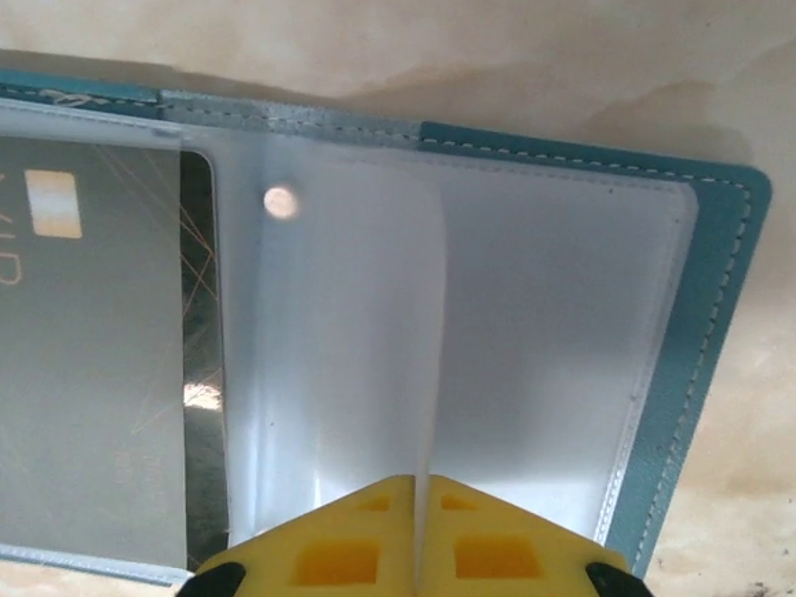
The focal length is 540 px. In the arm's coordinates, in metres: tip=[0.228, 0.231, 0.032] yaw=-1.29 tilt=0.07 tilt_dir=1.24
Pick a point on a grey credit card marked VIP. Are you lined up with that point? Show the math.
Grey credit card marked VIP: pixel (86, 364)
Spot straight below the gripper: (423, 431)
Error right in the image: about -0.068 m
Error up in the image: about 0.014 m
Image right, in the arm's axes = (cos(yaw), sin(yaw)) = (cos(-1.29), sin(-1.29)) = (0.277, -0.961)
Image up, in the arm's axes = (-sin(yaw), cos(yaw)) = (0.961, 0.277)
Move = error right * image right + error up * image up = -0.068 * (0.277, -0.961) + 0.014 * (0.961, 0.277) = (-0.005, 0.069) m
Target = tip + move = (0.228, 0.231) + (-0.005, 0.069) = (0.223, 0.300) m
Distance to move = sqrt((-0.005)^2 + 0.069^2) = 0.069 m
Lined up (within 0.02 m)? 0.069 >= 0.02, so no
